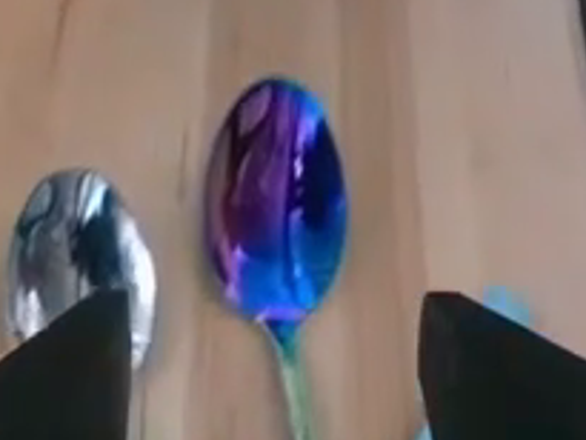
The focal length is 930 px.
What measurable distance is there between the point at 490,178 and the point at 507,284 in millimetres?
35

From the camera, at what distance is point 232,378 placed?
9.71 inches

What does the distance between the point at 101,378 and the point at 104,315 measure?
0.01 metres

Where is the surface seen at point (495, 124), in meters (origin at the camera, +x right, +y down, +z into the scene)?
(0.065, -0.032, 0.311)

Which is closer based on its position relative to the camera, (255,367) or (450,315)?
(450,315)

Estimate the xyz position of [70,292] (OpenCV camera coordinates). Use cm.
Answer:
(-5.5, 1.8, 22.2)

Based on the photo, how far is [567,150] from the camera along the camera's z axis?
0.32 meters

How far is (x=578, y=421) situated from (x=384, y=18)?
0.821ft

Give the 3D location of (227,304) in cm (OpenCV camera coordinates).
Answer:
(-1.9, 2.3, 25.4)

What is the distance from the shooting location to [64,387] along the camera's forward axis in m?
0.08

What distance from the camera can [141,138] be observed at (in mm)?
263

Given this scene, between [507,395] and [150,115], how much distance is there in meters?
0.20

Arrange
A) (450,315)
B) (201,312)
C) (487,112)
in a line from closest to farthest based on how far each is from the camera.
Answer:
(450,315) → (201,312) → (487,112)

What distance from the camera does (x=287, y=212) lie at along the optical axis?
0.807 ft

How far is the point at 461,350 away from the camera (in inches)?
3.72

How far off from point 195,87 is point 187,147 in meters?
0.02

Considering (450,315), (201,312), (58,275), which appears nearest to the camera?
(450,315)

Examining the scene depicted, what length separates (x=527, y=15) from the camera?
33.5 centimetres

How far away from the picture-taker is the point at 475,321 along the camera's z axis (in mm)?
98

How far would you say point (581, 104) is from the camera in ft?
1.07

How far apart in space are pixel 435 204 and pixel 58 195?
0.12 meters

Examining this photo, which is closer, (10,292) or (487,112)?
(10,292)
